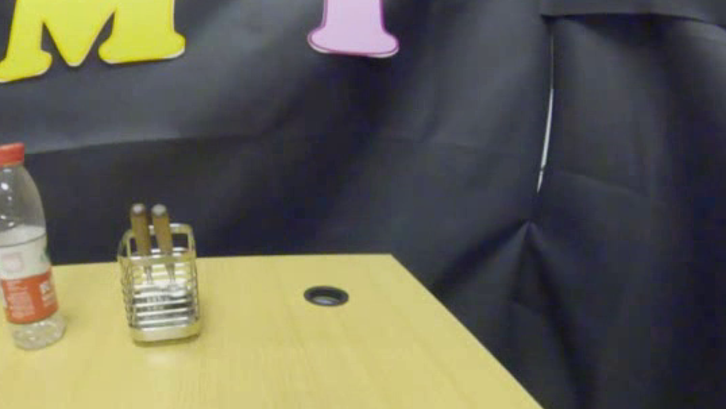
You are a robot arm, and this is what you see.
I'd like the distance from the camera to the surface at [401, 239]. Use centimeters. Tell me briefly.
Roughly 88.4 cm.
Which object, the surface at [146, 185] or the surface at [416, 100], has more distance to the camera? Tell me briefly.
The surface at [416, 100] is more distant.
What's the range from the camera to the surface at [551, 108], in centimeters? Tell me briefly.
84.7 cm or so.
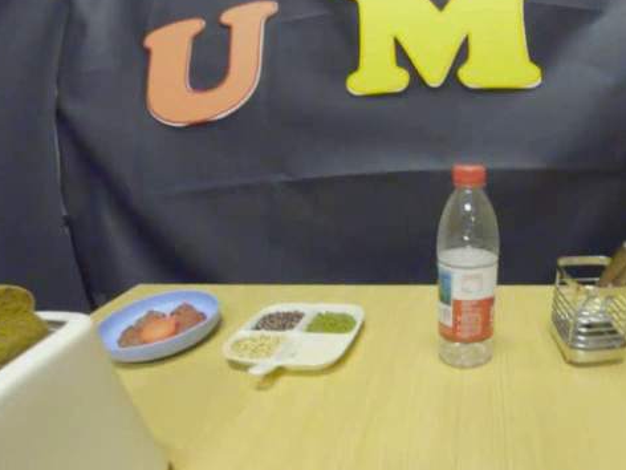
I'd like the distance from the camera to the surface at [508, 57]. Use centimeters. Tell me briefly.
Roughly 66.5 cm.
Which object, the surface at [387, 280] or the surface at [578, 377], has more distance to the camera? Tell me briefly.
The surface at [387, 280] is more distant.
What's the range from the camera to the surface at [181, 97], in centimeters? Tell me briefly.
85.5 cm or so.
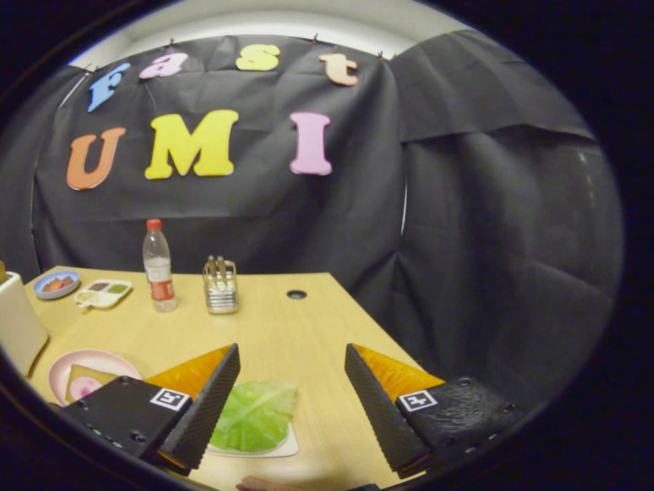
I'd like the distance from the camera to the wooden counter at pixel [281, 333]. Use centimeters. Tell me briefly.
Roughly 39.6 cm.
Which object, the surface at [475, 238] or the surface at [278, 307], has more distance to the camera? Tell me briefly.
The surface at [475, 238] is more distant.
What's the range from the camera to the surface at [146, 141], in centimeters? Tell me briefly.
53.3 cm or so.
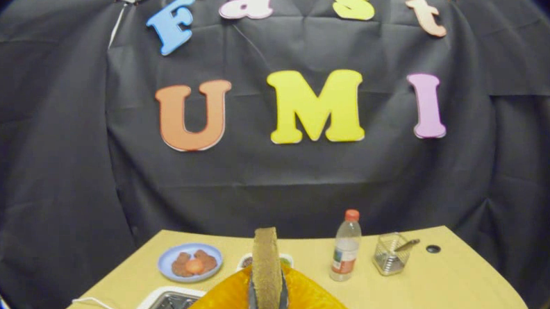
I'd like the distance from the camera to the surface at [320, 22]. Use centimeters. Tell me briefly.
Roughly 76.1 cm.
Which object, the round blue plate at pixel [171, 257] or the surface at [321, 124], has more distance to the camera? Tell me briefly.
The surface at [321, 124] is more distant.
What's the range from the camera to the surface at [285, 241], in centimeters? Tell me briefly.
71.1 cm or so.
